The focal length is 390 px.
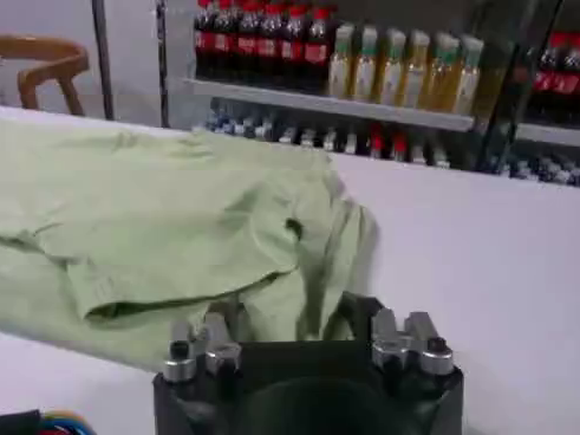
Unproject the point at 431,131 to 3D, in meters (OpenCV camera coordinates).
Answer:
(0.491, -0.296, 1.364)

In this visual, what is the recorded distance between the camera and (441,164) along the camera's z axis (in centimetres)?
121.2

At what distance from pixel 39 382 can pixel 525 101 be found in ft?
3.863

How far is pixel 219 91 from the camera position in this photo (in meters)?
1.226

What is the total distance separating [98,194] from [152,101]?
5.587 ft

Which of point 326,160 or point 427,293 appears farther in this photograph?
point 326,160

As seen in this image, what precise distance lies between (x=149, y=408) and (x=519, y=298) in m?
0.252

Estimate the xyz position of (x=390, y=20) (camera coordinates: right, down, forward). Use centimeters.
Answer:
(35.3, -69.1, 138.6)

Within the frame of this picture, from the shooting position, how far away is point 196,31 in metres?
1.195

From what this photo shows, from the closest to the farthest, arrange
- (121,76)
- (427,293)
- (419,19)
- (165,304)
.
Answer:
(165,304), (427,293), (419,19), (121,76)

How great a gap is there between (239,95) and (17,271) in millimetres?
1048

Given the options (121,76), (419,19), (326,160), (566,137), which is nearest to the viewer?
(326,160)

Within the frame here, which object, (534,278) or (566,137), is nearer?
(534,278)

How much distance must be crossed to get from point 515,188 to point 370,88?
0.781 meters

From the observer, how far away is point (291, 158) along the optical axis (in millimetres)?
481

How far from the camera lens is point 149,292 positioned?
0.243m

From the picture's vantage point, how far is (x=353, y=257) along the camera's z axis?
0.287 meters

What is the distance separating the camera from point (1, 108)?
565mm

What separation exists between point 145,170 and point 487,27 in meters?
1.152

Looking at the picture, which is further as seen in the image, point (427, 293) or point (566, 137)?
point (566, 137)

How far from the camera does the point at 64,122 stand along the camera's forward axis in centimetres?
52.7

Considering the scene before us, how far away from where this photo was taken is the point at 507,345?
23.4 cm

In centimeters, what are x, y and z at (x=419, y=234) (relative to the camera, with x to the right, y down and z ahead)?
(11.5, 1.5, 34.9)
